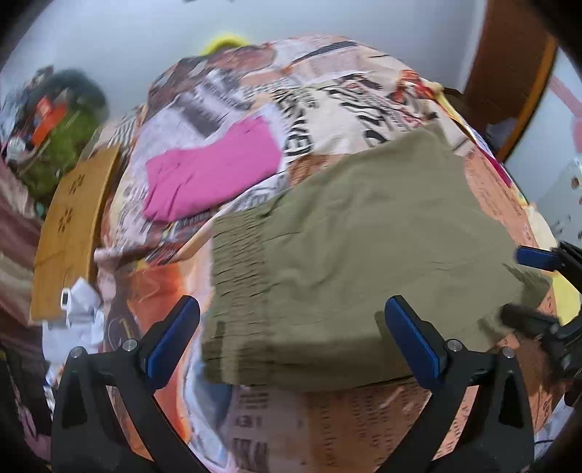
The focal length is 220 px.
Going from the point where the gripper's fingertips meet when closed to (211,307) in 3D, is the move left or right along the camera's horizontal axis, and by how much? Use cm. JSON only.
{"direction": "left", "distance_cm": 6.5}

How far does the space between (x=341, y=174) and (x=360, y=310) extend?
6.44 inches

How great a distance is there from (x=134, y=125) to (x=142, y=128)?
0.974 feet

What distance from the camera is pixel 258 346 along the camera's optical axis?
0.137 metres

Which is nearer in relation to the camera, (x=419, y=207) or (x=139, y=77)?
(x=419, y=207)

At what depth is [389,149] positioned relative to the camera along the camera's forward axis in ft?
0.927

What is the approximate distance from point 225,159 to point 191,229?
0.130 meters

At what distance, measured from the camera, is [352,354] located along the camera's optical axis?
12.1 centimetres

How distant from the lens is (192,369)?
0.551 ft

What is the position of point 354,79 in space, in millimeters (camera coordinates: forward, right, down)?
(444, 156, -385)

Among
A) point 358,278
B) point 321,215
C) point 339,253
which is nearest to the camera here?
point 358,278

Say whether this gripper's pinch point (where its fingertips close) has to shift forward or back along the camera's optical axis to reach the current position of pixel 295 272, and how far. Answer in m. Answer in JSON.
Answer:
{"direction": "forward", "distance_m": 0.043}

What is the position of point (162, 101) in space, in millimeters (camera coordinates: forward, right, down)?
(456, -356, -363)

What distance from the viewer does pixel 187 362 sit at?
0.175m

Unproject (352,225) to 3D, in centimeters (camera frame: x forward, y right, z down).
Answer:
(19.4, 5.4, -0.8)

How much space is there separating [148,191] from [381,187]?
390 millimetres

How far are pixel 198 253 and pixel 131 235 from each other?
0.404ft

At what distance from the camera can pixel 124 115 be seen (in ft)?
2.064

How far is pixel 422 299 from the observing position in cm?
13.1

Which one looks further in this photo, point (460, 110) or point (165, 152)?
point (460, 110)

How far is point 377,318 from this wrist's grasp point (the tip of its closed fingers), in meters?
0.059

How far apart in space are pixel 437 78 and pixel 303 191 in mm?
2257

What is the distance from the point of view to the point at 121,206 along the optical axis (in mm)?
328

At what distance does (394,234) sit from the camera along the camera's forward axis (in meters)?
0.182

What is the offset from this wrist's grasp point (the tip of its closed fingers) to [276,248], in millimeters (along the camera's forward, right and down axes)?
(65, -14, -23)

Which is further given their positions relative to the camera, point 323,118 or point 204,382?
point 323,118

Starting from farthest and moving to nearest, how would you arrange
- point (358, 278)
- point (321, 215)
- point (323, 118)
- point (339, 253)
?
point (323, 118) > point (321, 215) > point (339, 253) > point (358, 278)
